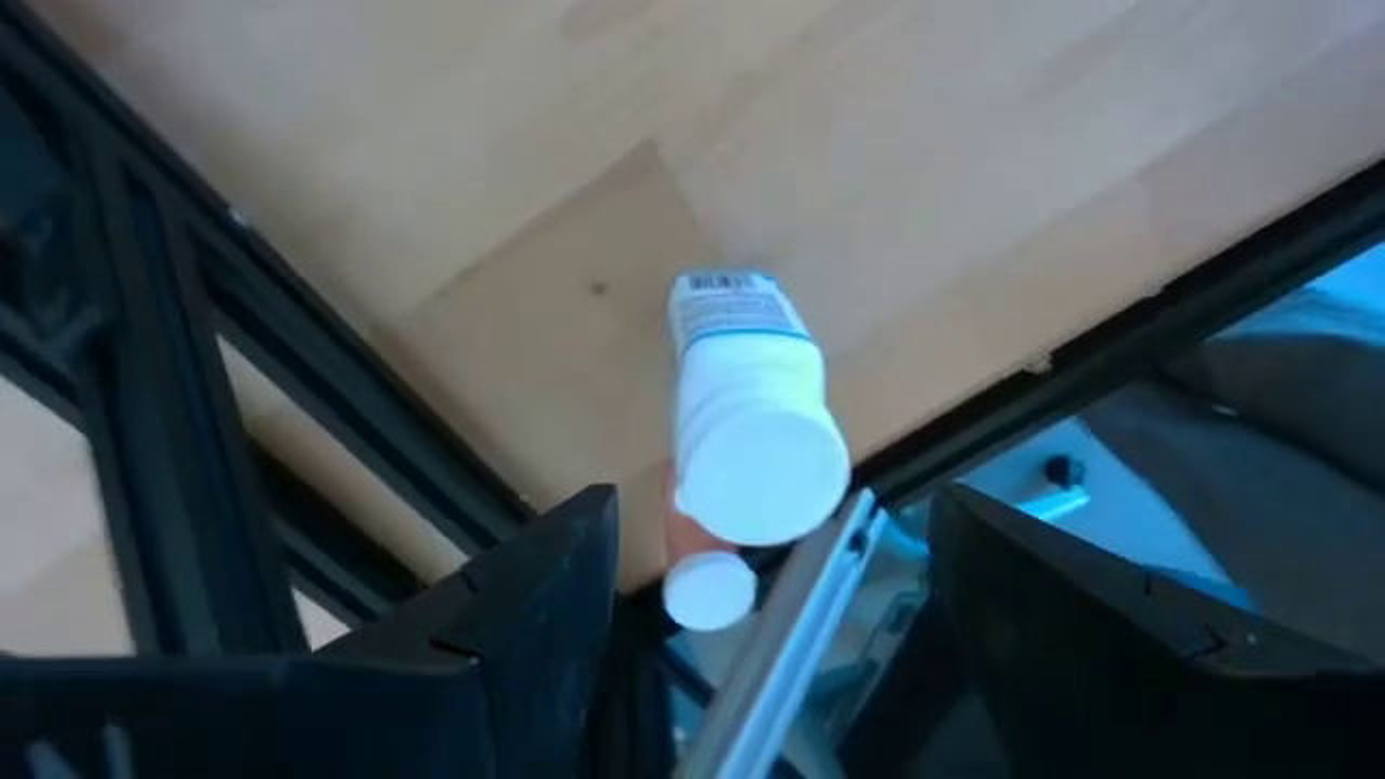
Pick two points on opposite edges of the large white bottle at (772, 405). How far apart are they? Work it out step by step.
True size: about 3.7 cm
Endpoints: (676, 408), (828, 404)
Size in the image = sqrt((828 - 676)^2 + (408 - 404)^2) = 152 px
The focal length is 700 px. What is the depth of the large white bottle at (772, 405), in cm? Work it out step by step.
Distance from the camera = focal length * true size / size in the image = 700 * 3.7 / 152 = 17.0 cm
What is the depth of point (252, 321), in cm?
19.9
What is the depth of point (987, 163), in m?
0.21
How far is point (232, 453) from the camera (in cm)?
15.2
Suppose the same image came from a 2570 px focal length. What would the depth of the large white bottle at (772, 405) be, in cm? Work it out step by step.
Distance from the camera = focal length * true size / size in the image = 2570 * 3.7 / 152 = 62.6 cm
